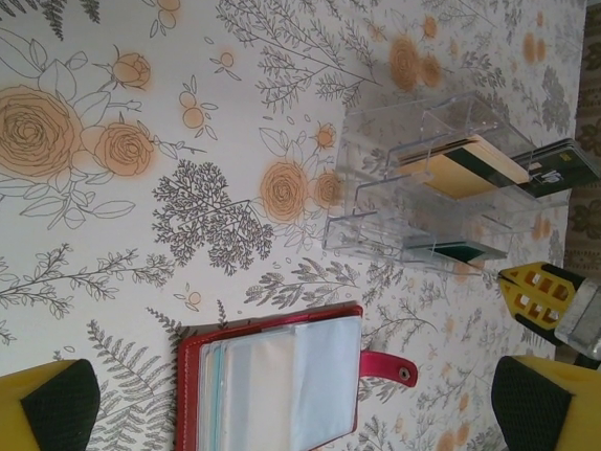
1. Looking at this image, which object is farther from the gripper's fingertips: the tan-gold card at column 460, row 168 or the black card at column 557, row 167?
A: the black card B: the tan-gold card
A
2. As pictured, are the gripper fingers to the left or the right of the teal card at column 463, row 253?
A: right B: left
B
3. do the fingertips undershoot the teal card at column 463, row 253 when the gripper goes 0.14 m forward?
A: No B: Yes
B
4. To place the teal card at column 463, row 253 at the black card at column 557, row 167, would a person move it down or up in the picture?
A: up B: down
A
